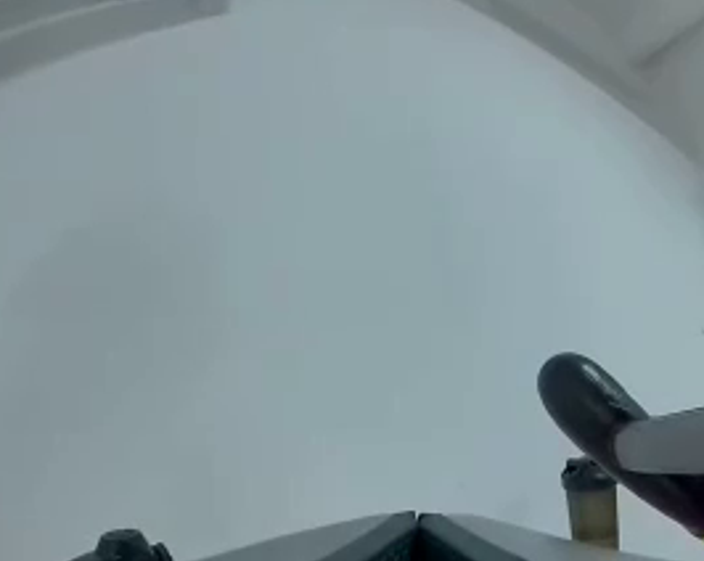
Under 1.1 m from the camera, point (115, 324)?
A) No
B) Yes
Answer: B) Yes
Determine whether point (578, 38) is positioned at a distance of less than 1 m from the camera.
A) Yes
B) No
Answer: B) No
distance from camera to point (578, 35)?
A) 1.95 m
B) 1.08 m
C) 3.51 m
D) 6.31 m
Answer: A) 1.95 m
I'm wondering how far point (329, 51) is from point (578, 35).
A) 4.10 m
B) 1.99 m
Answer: B) 1.99 m
